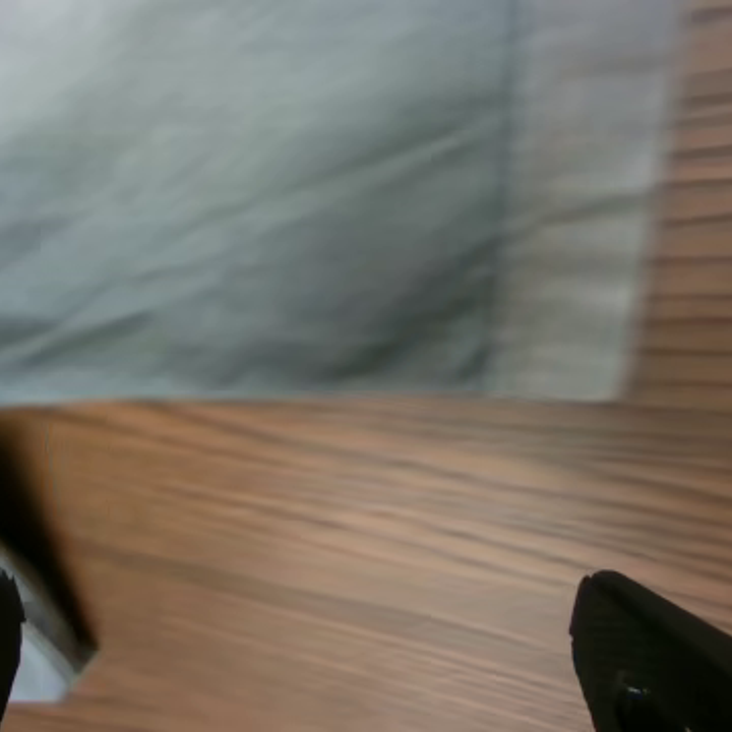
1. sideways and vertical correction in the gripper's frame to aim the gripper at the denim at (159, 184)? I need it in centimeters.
The gripper should go 4.4 cm left and 3.6 cm up.
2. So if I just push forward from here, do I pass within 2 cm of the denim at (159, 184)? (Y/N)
N
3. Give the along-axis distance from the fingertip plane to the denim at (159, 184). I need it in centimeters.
Around 14.2 cm to go.
